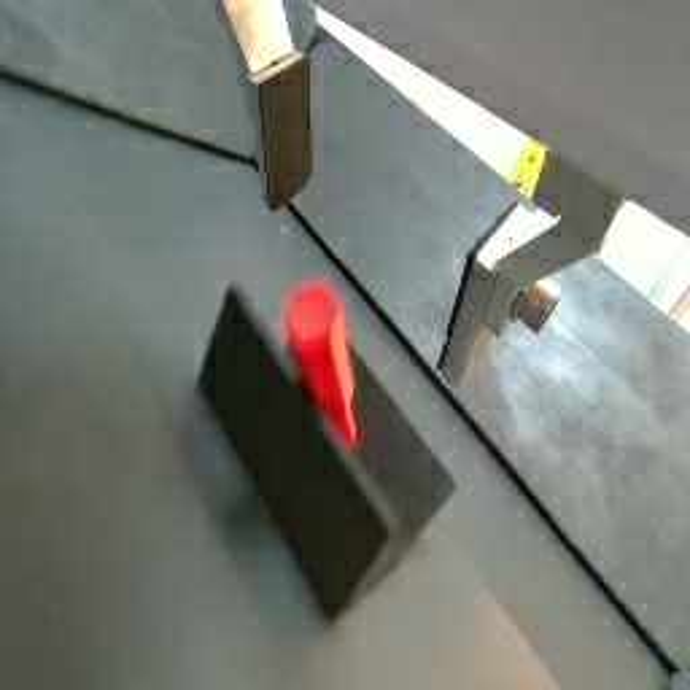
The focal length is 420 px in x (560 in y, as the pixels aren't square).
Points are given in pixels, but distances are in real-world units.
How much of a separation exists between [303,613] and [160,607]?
0.058 m

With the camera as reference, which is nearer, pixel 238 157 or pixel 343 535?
pixel 343 535

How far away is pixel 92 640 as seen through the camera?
0.131 m

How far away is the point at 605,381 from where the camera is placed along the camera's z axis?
0.372 m

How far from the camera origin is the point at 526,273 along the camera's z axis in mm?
96

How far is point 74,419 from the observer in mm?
177

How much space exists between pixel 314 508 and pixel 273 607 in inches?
1.32

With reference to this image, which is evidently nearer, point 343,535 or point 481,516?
point 343,535

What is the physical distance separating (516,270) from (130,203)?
30.2cm

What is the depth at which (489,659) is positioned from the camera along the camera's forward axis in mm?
214

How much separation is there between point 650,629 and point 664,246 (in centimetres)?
34.0

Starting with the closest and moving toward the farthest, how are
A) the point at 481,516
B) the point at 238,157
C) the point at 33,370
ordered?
the point at 33,370
the point at 481,516
the point at 238,157

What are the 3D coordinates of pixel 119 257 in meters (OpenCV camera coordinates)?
(-0.138, -0.043, 0.266)

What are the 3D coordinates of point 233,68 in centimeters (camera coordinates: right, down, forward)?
(-12.3, -24.8, 49.6)

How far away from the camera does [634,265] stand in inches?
19.19

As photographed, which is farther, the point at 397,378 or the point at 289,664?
the point at 397,378

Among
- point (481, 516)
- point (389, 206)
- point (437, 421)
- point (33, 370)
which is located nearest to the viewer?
point (33, 370)

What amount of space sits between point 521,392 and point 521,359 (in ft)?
0.082

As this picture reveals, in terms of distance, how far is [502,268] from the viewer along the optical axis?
0.325ft

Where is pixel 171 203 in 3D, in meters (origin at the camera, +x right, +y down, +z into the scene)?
(-0.138, -0.090, 0.350)

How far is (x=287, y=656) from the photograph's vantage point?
0.526ft

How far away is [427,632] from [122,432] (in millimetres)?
159

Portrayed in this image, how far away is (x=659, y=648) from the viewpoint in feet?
0.977
